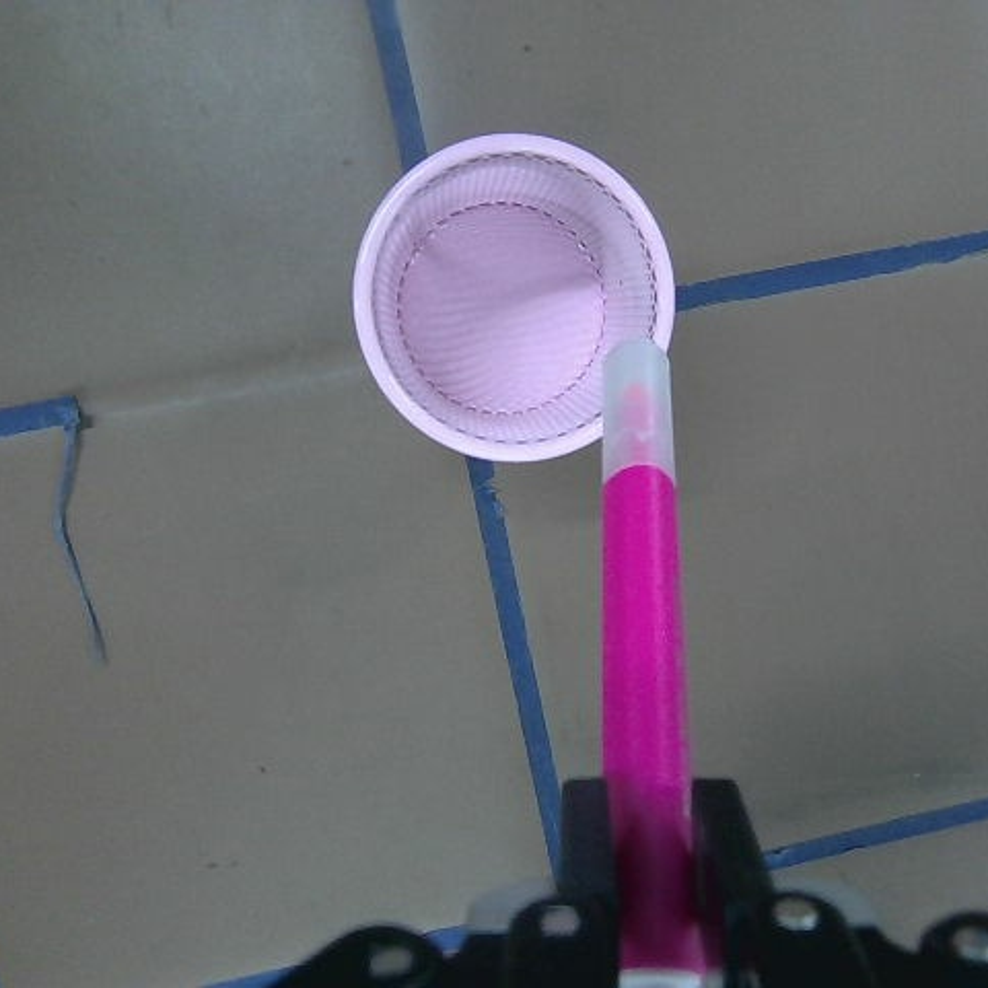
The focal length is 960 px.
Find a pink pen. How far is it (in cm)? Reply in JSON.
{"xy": [645, 698], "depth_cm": 16.2}
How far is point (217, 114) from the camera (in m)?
0.342
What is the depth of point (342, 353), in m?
0.361
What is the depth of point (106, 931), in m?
0.389
